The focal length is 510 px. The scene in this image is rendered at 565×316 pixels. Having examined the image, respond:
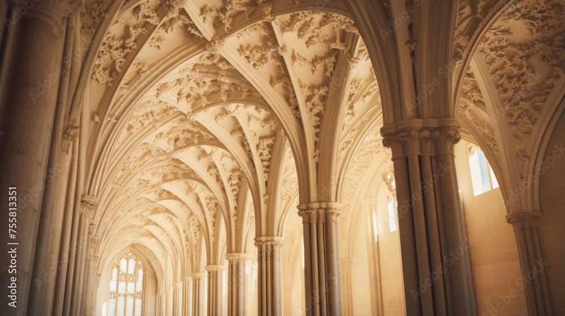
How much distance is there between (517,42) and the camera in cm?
1116

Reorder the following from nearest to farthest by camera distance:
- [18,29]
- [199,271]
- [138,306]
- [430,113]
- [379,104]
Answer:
[18,29] → [430,113] → [379,104] → [199,271] → [138,306]

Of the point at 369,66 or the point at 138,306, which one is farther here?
the point at 138,306

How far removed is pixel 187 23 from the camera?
1162 cm

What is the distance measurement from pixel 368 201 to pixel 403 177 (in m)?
12.9

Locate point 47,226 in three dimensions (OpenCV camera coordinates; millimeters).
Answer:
(-2207, 645, 4777)

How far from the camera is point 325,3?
10094mm

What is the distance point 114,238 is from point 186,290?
18.5 feet

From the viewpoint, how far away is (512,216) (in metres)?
12.4

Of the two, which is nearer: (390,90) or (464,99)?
(390,90)

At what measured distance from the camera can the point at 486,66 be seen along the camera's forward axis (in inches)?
465

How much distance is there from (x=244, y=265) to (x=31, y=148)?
1667cm

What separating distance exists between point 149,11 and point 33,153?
8340 millimetres

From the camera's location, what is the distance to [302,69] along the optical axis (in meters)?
12.8

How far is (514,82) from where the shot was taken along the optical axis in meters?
11.9

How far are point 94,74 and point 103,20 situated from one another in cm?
228

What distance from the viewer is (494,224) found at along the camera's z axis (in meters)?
14.1

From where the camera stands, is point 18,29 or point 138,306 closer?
point 18,29

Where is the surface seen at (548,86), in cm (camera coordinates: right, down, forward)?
(616, -167, 1176)

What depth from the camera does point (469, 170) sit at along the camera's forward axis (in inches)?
608

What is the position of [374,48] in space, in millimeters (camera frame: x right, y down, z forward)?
(1549, -1854, 8570)

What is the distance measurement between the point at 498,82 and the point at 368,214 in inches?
369

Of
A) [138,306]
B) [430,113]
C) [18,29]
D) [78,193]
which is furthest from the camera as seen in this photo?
[138,306]
